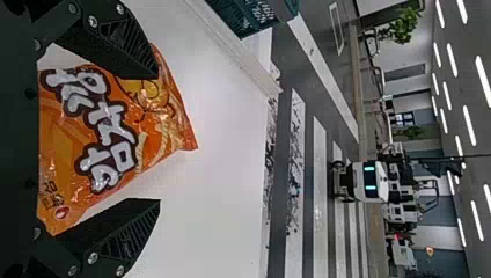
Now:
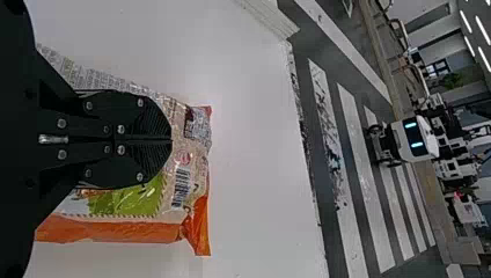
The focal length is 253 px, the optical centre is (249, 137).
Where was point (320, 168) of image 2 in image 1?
[279, 193]
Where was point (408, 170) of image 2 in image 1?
[359, 208]
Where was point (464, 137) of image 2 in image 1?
[414, 186]
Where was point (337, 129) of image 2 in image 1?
[304, 159]
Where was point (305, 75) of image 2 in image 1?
[285, 103]
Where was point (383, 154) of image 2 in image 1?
[340, 190]
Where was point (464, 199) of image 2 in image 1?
[402, 243]
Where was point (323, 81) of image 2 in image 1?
[301, 112]
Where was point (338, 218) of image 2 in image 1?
[286, 243]
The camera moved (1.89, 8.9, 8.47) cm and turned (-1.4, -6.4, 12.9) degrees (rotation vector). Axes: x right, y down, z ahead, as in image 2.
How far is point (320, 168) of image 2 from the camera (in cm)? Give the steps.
Match in image 1: (279, 193)
Lens distortion: small
With the camera's turn undone = (279, 193) rotated by (1.4, 6.4, -12.9) degrees = (319, 176)
Shift in y = 176 - 168 = 8 px, too small to triangulate
Depth by eye ≈ 223.2 cm
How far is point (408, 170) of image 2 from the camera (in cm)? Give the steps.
Match in image 1: (359, 208)
Lens distortion: small
With the camera's turn undone = (359, 208) rotated by (1.4, 6.4, -12.9) degrees = (407, 175)
Shift in y = 175 - 170 = 5 px, too small to triangulate
Depth by eye ≈ 499.1 cm
